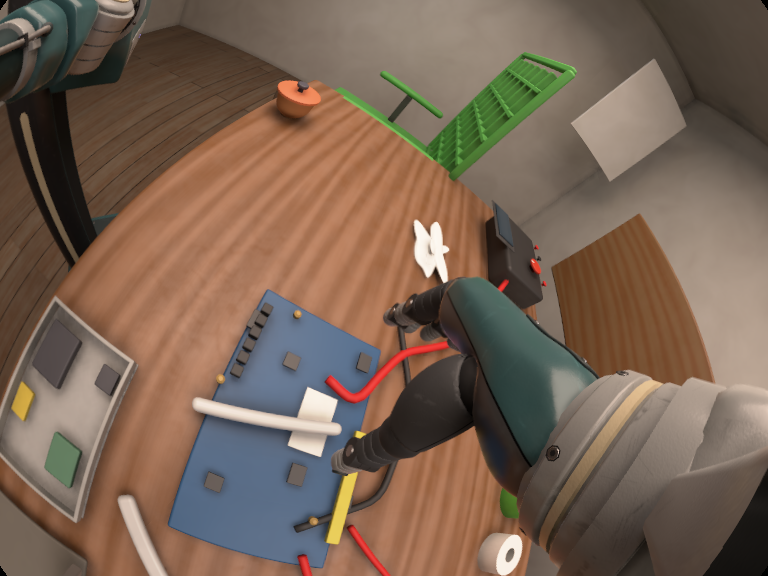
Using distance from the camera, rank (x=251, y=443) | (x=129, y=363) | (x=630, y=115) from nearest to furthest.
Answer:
1. (x=129, y=363)
2. (x=251, y=443)
3. (x=630, y=115)

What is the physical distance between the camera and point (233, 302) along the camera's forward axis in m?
0.383

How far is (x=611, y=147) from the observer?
1.437m

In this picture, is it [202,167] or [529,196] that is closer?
[202,167]

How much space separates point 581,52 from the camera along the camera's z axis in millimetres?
1376

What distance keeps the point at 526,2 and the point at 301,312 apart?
106.32 inches

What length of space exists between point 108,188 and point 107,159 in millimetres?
228

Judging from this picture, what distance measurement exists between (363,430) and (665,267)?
1.171m

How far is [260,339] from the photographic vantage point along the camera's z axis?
377mm

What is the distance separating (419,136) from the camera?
8.049 ft

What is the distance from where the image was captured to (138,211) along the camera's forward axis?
1.091 feet

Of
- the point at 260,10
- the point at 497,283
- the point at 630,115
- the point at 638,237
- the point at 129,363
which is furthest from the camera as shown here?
the point at 260,10

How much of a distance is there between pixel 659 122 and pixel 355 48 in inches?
99.42

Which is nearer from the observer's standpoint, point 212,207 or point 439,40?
point 212,207

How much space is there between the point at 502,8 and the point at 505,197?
1902 mm

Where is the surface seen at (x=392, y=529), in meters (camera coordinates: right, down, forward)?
(0.014, 0.391, 0.347)

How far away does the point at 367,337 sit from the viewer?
19.44 inches

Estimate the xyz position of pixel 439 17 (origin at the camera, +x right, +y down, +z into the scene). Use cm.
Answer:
(44.4, -216.6, 152.8)

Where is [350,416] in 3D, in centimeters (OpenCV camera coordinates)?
(-5.1, 19.5, 40.2)

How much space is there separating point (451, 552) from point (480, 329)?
566 mm

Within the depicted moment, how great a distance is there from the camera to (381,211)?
671 mm

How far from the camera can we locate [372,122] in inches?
34.45

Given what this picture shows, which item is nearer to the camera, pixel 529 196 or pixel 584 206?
pixel 584 206
